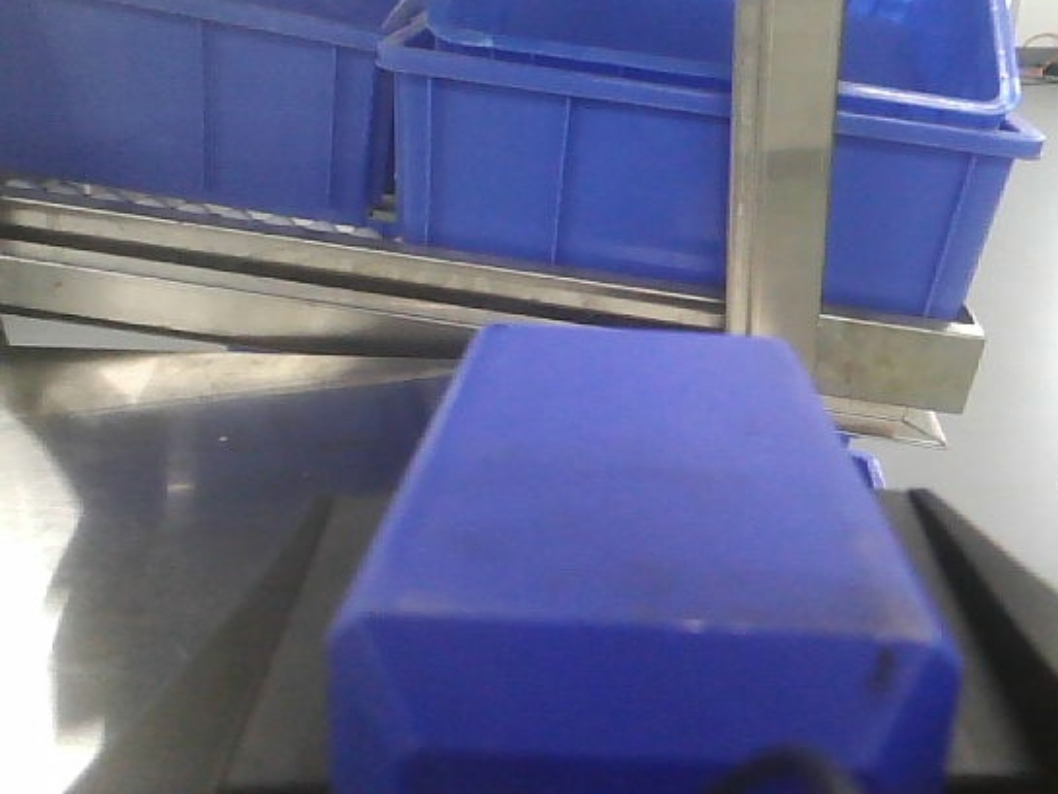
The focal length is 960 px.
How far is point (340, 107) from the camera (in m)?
0.76
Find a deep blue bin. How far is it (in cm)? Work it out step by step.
Pixel: (635, 581)
Opposite edges: (365, 560), (905, 560)
Size in the image = 905 − 365 = 540 px
Physical size ≈ 4.2 cm
Distance = focal length × physical size ÷ size in the image = 960 × 4.2 ÷ 540 = 7.5 cm
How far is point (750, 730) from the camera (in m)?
0.07
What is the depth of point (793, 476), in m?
0.09
